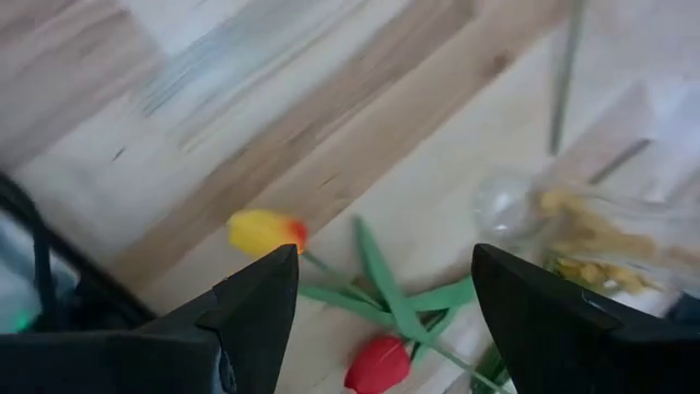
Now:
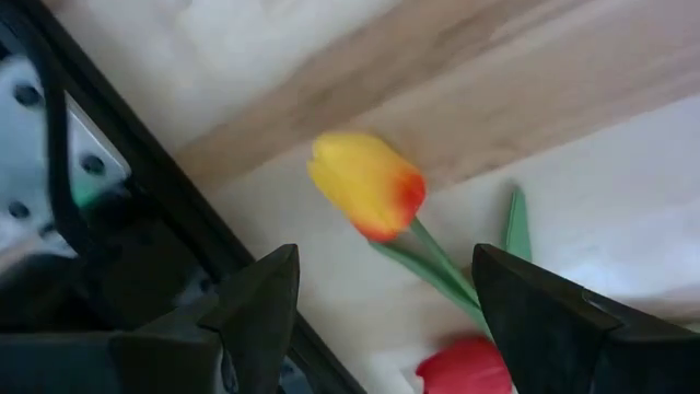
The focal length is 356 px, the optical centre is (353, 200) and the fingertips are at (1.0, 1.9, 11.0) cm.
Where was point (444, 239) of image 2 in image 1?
[331, 263]
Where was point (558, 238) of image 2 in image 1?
[393, 245]
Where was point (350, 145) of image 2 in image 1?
[255, 212]
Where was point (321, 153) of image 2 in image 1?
[236, 223]
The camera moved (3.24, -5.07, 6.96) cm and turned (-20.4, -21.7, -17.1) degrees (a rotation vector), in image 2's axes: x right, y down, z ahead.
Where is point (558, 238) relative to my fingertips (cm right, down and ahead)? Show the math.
Match in image 1: (393, 245)
Lens distortion: small
Corrected for the turn = (393, 245) rotated by (20.4, 21.7, 17.1) degrees = (547, 148)
Shift in y = 148 - 238 = -90 px
Pixels from centre = 148 - 200 = -52 px
Depth = (focal length * move down - pixels from centre * move ahead) / shift = (356 * (-5.07) - (-52) * 6.96) / (-90) = (-1804.92 - (-361.92)) / (-90) = -1443 / (-90) = 16.0 cm
Right of the camera = (x - centre x) * depth / focal length = (558 - 353) * 16.0 / 356 = 9.2 cm
Down from the camera = (y - centre y) * depth / focal length = (238 - 200) * 16.0 / 356 = 1.7 cm
From the fingertips = (right, down, depth) - fingertips = (9.2, 1.7, 16.0) - (1.0, 1.9, 11.0) = (8.2, -0.2, 5.0) cm
Between the fingers? no
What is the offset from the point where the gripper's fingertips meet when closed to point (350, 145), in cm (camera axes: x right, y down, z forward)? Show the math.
Match in image 1: (255, 212)
Lens distortion: small
Corrected for the turn = (255, 212) rotated by (20.4, 21.7, 17.1) degrees = (411, 73)
Shift in y = 73 - 145 = -72 px
Pixels from centre = 73 - 200 = -127 px
Depth = (focal length * move down - pixels from centre * move ahead) / shift = (356 * (-5.07) - (-127) * 6.96) / (-72) = (-1804.92 - (-883.92)) / (-72) = -921 / (-72) = 12.8 cm
Right of the camera = (x - centre x) * depth / focal length = (350 - 353) * 12.8 / 356 = -0.1 cm
Down from the camera = (y - centre y) * depth / focal length = (145 - 200) * 12.8 / 356 = -2.0 cm
From the fingertips = (right, down, depth) - fingertips = (-0.1, -2.0, 12.8) - (1.0, 1.9, 11.0) = (-1.1, -3.9, 1.8) cm
Between the fingers? no
